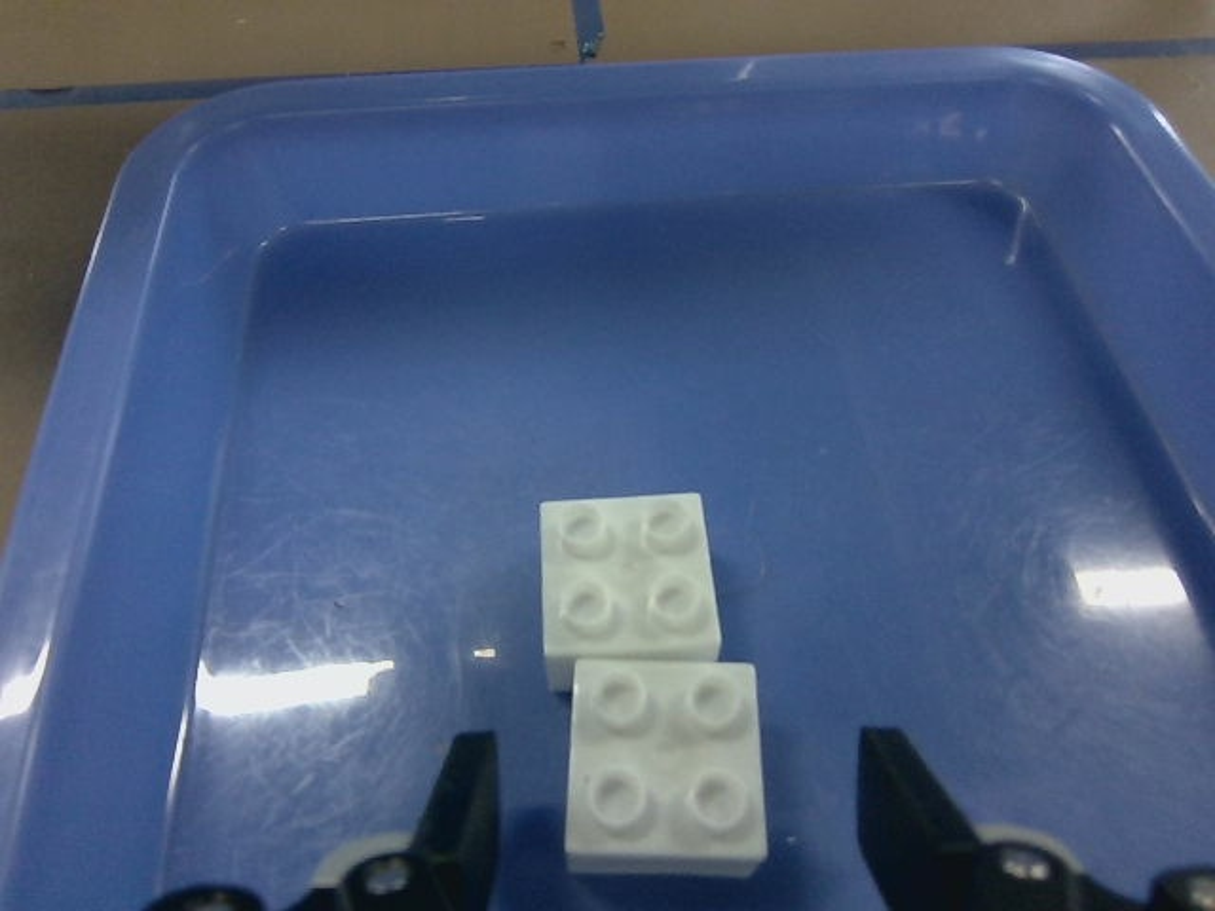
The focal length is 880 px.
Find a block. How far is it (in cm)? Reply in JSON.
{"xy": [665, 798], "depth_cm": 14.2}
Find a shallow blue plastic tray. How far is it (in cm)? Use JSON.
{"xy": [883, 302], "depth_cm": 23.2}
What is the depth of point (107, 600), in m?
0.158
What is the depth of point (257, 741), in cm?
16.5
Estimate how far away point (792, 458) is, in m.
0.203
